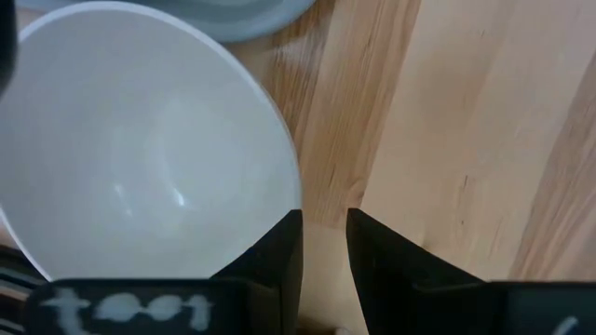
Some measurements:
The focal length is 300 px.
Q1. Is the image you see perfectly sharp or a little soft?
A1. A little soft

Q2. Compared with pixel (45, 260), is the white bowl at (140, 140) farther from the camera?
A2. Yes

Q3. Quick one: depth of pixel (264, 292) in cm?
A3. 3.8

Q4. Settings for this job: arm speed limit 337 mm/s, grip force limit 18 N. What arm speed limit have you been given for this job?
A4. 337 mm/s

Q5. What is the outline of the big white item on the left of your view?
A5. Round

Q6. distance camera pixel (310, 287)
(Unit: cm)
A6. 21.3

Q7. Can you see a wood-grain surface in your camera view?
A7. Yes, on the right

